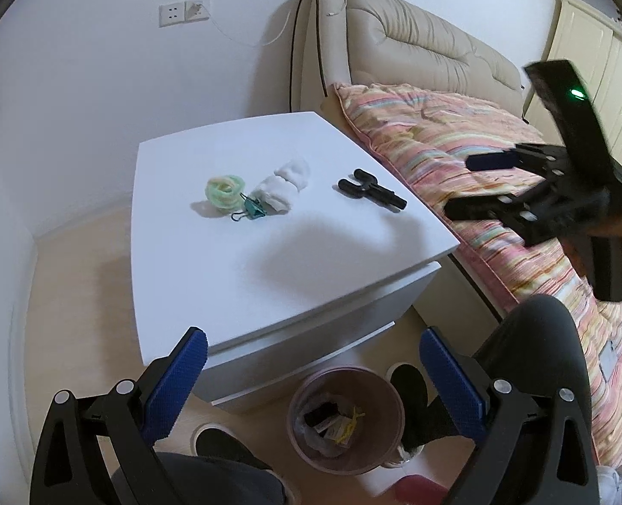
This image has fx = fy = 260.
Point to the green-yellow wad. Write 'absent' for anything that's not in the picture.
column 224, row 189
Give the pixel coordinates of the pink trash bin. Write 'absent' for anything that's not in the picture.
column 345, row 419
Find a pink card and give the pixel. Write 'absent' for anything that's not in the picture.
absent
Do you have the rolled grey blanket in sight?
Nope
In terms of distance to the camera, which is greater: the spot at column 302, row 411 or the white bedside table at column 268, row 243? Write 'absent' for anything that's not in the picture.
That would be the spot at column 302, row 411.
